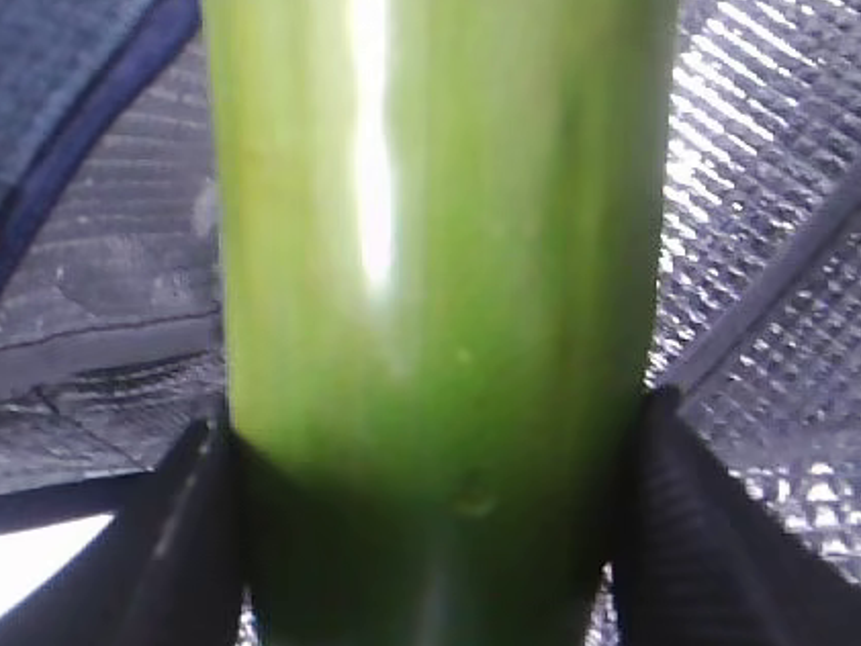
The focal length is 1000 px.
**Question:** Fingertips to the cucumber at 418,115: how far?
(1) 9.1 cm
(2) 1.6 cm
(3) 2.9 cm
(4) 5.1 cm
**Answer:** (4) 5.1 cm

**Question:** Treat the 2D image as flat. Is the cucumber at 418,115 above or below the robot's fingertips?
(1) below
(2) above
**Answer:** (2) above

